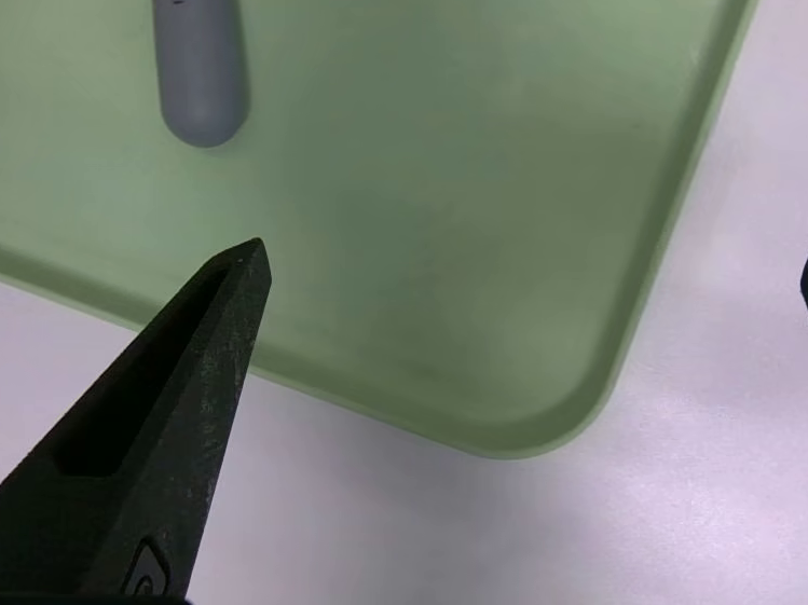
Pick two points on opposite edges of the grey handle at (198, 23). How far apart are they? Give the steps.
True size ≈ 2.3 cm
Edges: (155, 28), (237, 19)
Size in pixels = sqrt((237 - 155)^2 + (28 - 19)^2) = 82 px
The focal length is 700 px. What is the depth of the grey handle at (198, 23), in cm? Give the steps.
Depth = focal length * true size / size in pixels = 700 * 2.3 / 82 = 19.6 cm
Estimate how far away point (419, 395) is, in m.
0.226
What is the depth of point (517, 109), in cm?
21.3
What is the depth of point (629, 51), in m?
0.208
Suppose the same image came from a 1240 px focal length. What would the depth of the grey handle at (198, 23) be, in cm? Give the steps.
Depth = focal length * true size / size in pixels = 1240 * 2.3 / 82 = 34.8 cm
